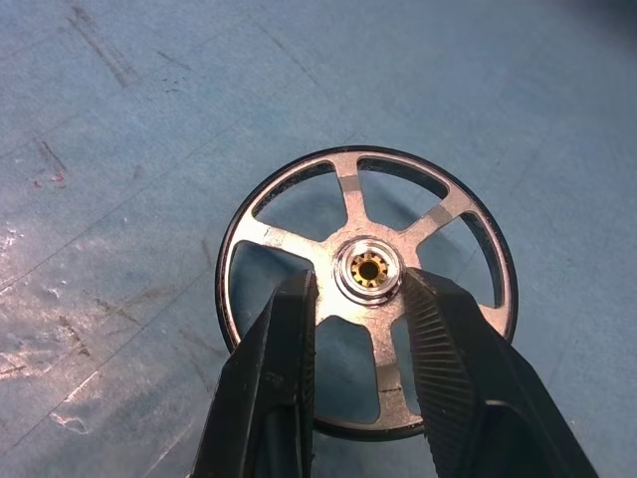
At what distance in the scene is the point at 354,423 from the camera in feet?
0.30

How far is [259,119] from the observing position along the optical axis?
0.517ft

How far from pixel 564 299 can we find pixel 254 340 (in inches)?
5.58

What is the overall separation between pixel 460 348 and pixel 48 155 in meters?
0.14

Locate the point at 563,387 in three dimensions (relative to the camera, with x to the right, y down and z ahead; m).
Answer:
(0.091, 0.054, 0.141)

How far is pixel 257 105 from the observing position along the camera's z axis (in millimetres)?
161

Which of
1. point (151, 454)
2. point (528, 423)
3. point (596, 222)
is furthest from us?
point (596, 222)

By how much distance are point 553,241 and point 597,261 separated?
2.1 cm

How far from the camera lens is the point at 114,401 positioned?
0.11 metres

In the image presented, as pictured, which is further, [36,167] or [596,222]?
[596,222]

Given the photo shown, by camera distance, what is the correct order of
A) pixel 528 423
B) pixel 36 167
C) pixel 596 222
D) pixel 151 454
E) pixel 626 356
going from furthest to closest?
pixel 596 222, pixel 626 356, pixel 36 167, pixel 151 454, pixel 528 423

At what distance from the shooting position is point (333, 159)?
0.362 ft

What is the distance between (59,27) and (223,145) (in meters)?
0.08

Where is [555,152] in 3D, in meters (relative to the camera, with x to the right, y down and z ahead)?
(0.121, -0.043, 0.193)

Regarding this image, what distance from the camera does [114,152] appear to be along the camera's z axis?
0.455ft

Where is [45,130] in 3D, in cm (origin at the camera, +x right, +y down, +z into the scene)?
(-9.3, -3.8, 13.6)

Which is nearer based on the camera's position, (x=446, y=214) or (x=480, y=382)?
(x=480, y=382)

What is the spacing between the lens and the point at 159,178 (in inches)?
5.45

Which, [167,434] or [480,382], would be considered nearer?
[480,382]

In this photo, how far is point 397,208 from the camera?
0.16 meters

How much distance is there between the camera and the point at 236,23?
0.576 feet

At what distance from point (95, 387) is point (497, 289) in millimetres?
114

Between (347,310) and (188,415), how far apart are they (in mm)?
56
